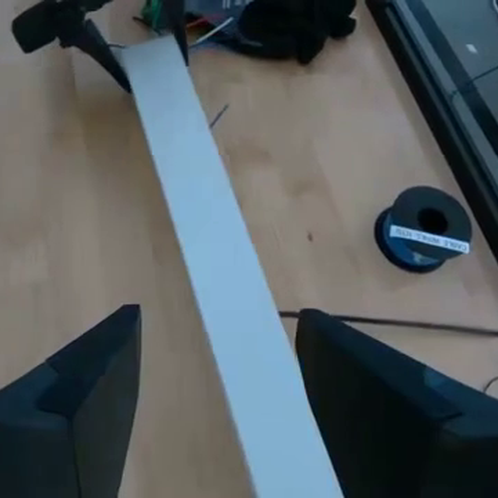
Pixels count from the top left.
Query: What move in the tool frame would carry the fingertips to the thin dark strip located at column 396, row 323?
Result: Move 17.4 cm to the right, 13.8 cm down and 24.7 cm forward.
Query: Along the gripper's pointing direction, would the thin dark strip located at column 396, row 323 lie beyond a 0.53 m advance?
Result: nope
